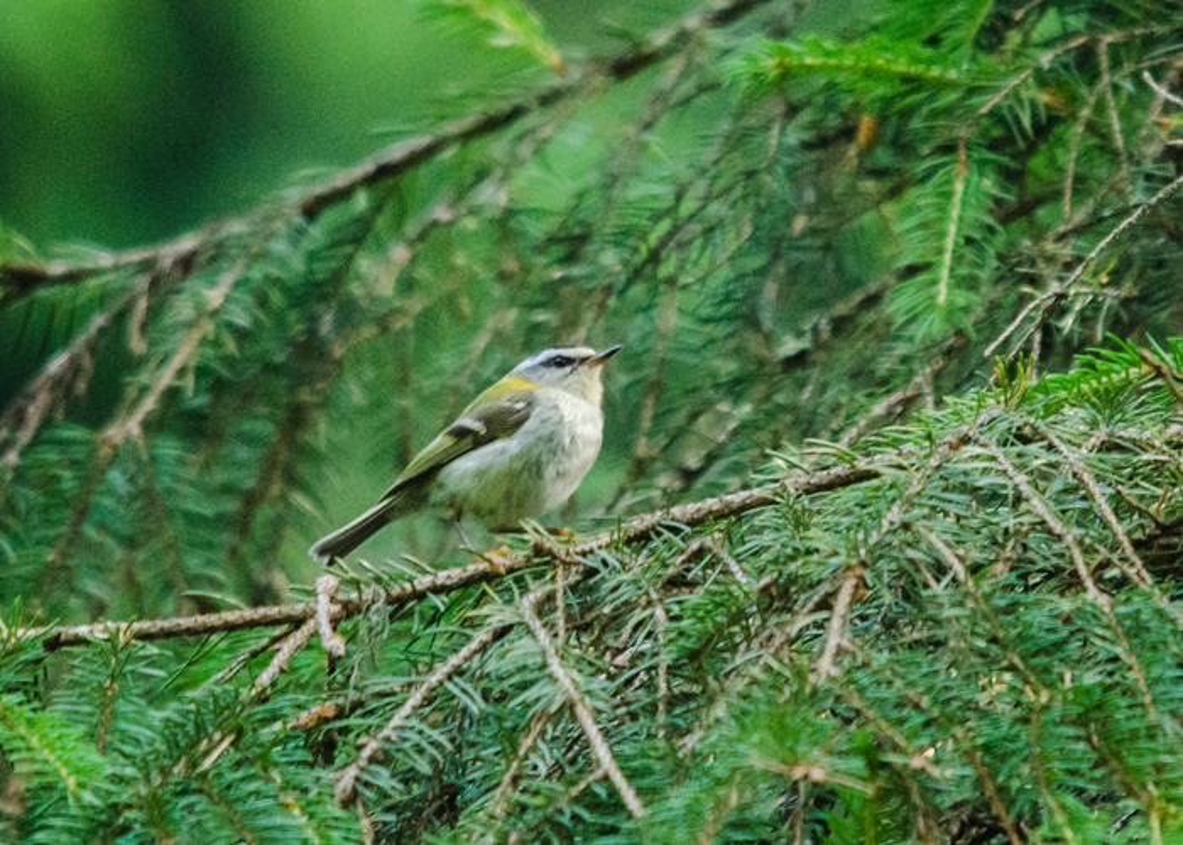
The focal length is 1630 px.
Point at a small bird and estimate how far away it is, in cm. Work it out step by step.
Position in the image: (499, 452)
Edge pixels: (320, 560), (617, 350)
Size in pixels = sqrt((617 - 320)^2 + (560 - 350)^2) = 364 px
Physical size ≈ 9.0 cm
Distance = focal length * physical size / size in pixels = 1630 * 9.0 / 364 = 40.3 cm
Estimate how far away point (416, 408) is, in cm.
39.7
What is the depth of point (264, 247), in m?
0.374
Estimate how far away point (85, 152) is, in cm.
53.3
